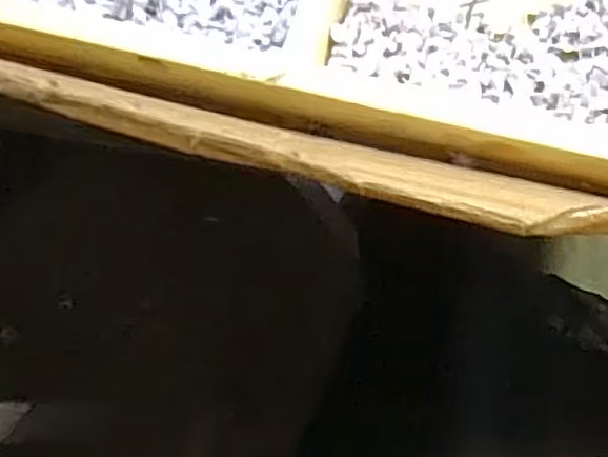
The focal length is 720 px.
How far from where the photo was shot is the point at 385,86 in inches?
9.41

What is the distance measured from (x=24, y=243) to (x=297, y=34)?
0.956m

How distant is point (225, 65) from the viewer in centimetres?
24.3

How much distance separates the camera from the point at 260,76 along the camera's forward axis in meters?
0.240

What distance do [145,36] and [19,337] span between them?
94.6 centimetres

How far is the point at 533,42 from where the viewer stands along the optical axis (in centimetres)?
23.9

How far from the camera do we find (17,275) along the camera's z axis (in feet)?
3.691

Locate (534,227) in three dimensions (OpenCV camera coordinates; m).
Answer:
(0.067, 0.001, 0.206)

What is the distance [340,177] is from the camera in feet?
0.730

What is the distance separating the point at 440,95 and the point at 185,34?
0.302 ft

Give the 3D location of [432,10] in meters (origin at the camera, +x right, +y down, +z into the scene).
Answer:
(0.045, -0.078, 0.250)

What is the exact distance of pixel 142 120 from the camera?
0.802ft

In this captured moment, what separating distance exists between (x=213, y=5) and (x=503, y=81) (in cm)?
10.6

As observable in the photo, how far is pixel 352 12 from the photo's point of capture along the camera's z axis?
0.254 metres

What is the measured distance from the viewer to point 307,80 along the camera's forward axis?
0.782 ft

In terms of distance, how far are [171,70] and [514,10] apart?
0.395 feet

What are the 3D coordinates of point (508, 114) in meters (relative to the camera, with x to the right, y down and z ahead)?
(0.067, -0.037, 0.230)
